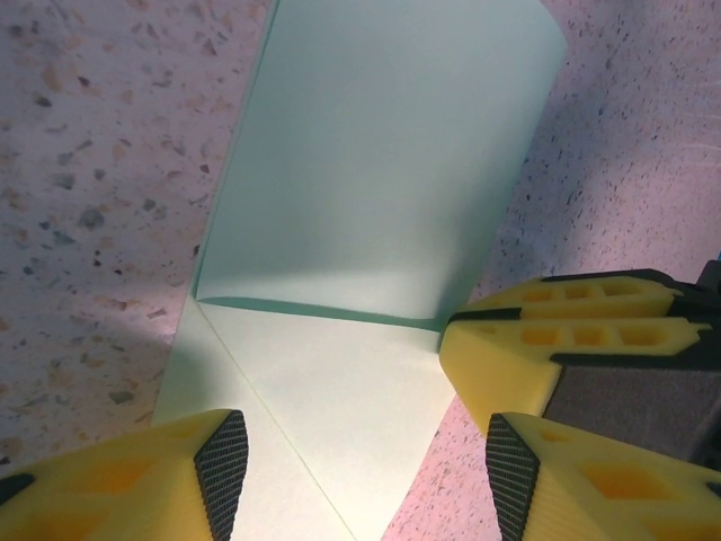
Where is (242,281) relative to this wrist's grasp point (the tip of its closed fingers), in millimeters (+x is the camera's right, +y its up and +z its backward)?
(-26, 32, 0)

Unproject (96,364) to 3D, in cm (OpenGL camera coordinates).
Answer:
(-4.8, -1.7, -7.9)

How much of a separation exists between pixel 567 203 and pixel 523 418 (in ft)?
0.417

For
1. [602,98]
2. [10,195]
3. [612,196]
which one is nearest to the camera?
[10,195]

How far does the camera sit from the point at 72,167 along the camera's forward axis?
0.221 ft

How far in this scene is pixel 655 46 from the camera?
0.192 m

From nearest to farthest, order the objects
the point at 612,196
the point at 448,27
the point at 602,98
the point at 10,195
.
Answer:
the point at 10,195 → the point at 448,27 → the point at 602,98 → the point at 612,196

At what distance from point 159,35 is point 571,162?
157 mm

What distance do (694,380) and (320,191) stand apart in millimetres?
90

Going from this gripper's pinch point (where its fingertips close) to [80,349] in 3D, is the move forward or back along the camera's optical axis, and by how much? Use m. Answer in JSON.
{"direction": "back", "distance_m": 0.017}

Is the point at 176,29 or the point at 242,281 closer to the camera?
the point at 176,29

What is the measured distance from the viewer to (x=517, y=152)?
0.481ft

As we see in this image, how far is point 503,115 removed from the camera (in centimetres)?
13.5

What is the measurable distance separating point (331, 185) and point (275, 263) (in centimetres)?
2.2

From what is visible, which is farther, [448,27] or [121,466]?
[448,27]

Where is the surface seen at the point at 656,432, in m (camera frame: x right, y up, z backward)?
(0.067, -0.037, -0.098)

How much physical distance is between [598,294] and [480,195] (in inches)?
1.84

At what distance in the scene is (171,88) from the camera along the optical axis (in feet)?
0.239

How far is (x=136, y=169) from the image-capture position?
0.073 metres

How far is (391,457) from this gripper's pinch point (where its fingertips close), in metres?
0.070

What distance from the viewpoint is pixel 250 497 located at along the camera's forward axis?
115 mm

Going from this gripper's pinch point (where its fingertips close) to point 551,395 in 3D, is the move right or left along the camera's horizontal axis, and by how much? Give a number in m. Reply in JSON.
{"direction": "right", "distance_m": 0.044}

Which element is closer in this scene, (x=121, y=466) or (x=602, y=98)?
(x=121, y=466)

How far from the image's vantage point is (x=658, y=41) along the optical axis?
0.629 ft

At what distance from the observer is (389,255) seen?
121mm

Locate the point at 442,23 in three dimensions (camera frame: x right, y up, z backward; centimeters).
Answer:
(2.0, 6.1, -10.7)

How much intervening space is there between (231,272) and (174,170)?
2.3 cm
